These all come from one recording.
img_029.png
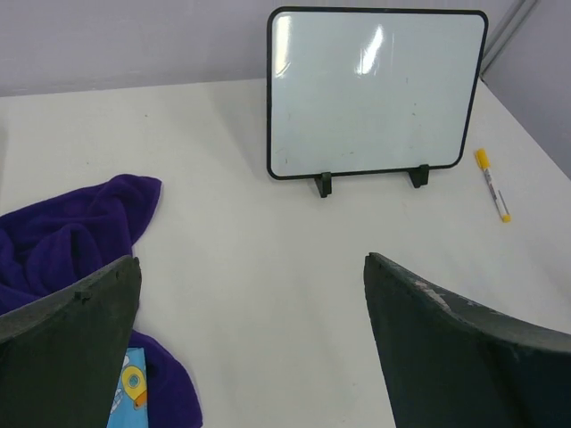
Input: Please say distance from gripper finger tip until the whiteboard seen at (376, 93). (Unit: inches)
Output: 16.9
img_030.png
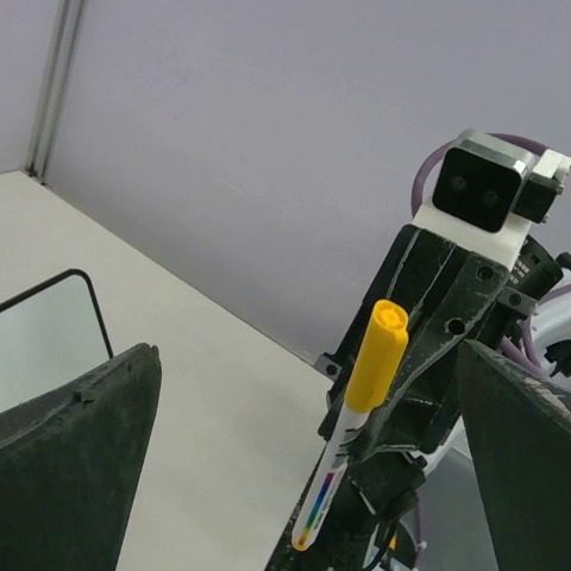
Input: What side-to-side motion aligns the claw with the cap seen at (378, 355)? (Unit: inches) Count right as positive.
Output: +0.9
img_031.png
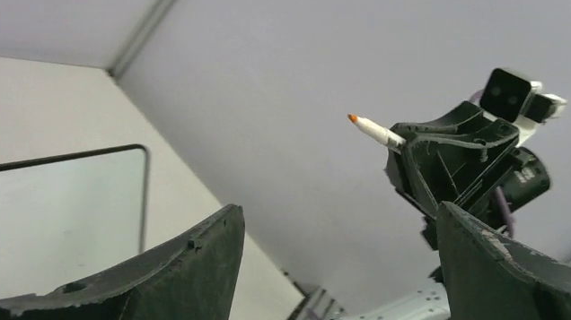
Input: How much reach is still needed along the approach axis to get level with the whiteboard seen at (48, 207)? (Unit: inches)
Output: 4.9
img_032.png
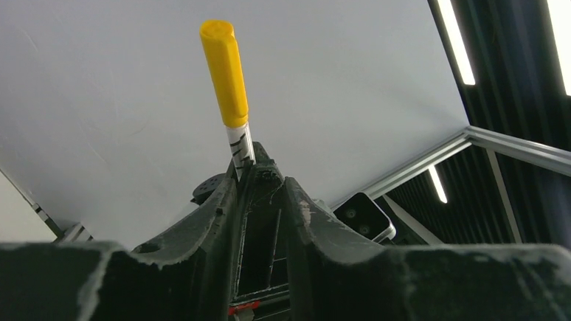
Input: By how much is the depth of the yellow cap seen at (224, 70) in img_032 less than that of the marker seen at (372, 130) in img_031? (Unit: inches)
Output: 5.0
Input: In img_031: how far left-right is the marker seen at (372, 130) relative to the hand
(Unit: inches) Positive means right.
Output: +0.8
